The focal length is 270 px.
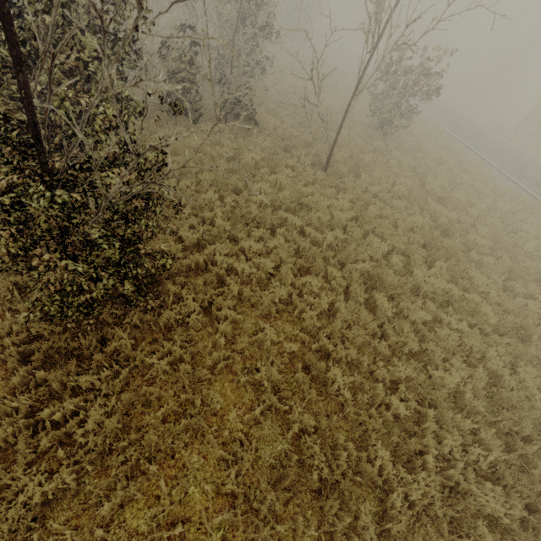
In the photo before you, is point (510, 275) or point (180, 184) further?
point (510, 275)

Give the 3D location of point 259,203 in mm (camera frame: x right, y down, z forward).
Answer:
(-363, -2139, 8609)

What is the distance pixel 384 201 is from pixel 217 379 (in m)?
9.70

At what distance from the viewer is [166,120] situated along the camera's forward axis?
446 inches

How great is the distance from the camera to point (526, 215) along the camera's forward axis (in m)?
12.7

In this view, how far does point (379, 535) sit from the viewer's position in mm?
3977

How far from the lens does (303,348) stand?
5824 millimetres

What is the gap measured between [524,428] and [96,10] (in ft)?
29.2

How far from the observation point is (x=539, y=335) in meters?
7.17

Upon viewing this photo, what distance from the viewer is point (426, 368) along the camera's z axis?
20.2 ft

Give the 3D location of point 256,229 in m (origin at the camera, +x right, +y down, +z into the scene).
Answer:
(-0.39, -1.16, 7.64)

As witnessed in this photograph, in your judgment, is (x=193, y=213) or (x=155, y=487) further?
(x=193, y=213)

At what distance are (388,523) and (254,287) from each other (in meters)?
4.72

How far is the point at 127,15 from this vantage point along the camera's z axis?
6387 mm

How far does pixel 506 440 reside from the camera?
532cm

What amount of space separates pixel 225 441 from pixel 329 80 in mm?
30709

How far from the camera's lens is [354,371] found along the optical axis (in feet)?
18.8

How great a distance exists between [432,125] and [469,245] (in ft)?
55.3

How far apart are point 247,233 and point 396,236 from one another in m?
5.37

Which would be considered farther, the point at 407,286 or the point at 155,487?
the point at 407,286

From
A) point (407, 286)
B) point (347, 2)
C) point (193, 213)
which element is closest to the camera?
point (407, 286)

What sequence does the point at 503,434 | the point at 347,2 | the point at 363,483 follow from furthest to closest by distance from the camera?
the point at 347,2, the point at 503,434, the point at 363,483

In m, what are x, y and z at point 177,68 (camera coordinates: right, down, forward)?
(-3.47, -7.51, 10.04)
